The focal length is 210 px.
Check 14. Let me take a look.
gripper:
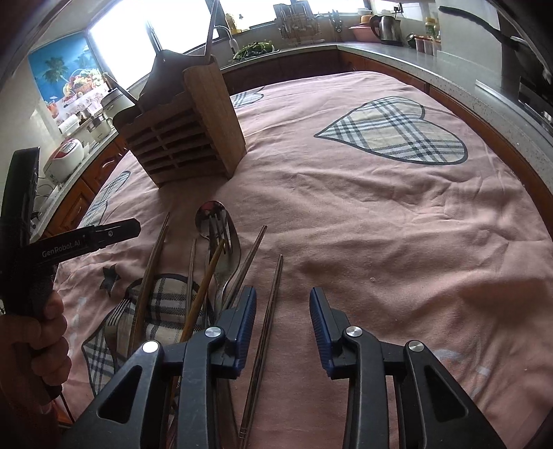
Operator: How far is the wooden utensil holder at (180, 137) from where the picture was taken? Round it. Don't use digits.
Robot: Twenty centimetres
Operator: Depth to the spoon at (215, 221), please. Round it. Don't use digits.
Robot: Eighteen centimetres
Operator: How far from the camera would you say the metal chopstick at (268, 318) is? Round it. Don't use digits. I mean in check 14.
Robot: Thirteen centimetres
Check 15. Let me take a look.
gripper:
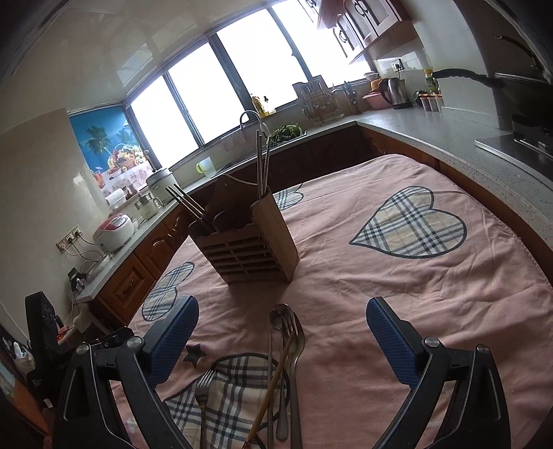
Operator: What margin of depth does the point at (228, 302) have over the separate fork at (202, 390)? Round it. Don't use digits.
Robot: Thirteen centimetres
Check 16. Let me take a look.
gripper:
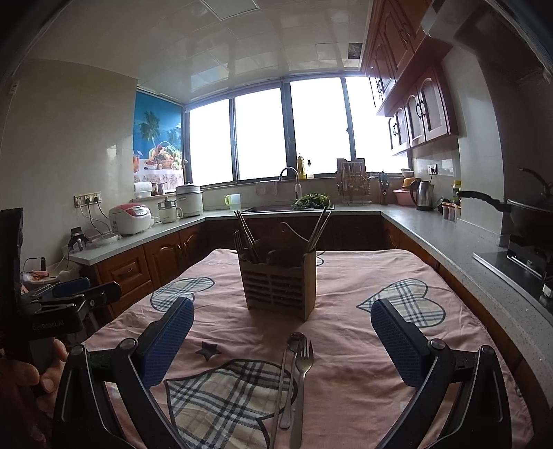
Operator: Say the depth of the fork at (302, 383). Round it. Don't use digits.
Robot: Twenty-five centimetres
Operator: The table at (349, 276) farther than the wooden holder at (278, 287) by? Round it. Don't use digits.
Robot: Sixteen centimetres
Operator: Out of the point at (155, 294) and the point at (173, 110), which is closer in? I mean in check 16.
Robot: The point at (155, 294)
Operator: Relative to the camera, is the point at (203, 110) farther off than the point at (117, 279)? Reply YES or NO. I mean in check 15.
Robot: YES
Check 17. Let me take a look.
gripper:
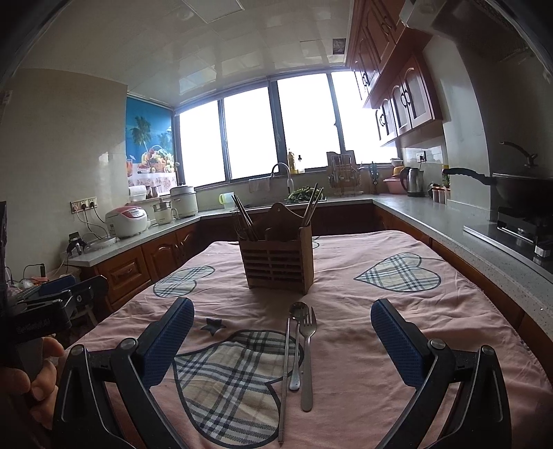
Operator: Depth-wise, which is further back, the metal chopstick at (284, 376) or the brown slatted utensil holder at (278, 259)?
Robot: The brown slatted utensil holder
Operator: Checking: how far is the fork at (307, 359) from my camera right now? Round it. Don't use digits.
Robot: Twenty-five centimetres
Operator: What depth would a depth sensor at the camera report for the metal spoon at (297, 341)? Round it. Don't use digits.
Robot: Twenty-nine centimetres
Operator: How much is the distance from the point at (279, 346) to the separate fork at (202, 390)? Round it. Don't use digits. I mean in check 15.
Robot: Thirteen centimetres
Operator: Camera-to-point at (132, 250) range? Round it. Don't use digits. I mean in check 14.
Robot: Twenty-one centimetres
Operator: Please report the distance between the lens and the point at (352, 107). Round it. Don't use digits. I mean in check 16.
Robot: One hundred ninety-two centimetres
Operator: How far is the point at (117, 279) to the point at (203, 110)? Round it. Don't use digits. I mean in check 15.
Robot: One hundred eighty-eight centimetres
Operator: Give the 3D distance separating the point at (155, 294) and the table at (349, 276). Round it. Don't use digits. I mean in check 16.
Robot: Fifty-six centimetres
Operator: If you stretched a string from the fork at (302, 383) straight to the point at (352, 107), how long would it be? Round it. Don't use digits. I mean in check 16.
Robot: Two hundred forty-four centimetres
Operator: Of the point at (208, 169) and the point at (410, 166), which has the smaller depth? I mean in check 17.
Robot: The point at (410, 166)
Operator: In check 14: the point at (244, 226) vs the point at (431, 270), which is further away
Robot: The point at (244, 226)
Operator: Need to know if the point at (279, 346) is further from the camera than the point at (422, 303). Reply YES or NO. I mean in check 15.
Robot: YES
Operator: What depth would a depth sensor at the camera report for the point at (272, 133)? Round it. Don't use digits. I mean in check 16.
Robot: Two hundred twenty centimetres
